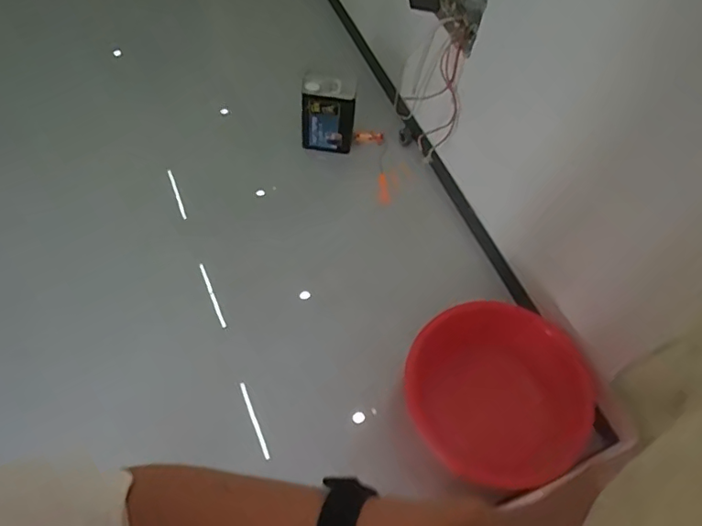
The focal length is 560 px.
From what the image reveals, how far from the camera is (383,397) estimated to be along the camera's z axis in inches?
55.96

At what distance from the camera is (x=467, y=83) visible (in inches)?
64.53

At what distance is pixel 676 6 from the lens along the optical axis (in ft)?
3.988

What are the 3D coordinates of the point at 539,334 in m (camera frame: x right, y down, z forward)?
(0.465, 0.175, 1.381)

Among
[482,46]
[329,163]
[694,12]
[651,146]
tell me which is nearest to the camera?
[694,12]

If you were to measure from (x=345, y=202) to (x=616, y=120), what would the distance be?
100.7cm

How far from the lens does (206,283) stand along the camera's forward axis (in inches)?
70.61

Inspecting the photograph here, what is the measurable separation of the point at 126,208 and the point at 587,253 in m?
1.240

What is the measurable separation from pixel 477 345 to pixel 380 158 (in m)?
0.885

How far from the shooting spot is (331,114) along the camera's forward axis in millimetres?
1886

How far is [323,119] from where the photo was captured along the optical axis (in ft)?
6.284

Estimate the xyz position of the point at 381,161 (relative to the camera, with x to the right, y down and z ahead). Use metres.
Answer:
(0.112, -0.369, 2.037)

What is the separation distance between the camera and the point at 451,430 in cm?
138.7

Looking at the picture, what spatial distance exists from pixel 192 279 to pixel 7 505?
5.448 feet

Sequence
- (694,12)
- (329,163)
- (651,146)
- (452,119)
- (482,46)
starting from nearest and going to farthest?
(694,12) < (651,146) < (482,46) < (452,119) < (329,163)

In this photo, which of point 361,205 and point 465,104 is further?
point 361,205

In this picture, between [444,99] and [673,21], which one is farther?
[444,99]

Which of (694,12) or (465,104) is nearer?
(694,12)

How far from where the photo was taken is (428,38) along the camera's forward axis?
5.761ft

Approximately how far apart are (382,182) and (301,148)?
0.321 metres

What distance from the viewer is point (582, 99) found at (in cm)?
137.7

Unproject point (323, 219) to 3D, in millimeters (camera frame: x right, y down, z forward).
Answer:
(-86, -138, 1772)

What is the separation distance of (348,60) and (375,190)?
0.471 m
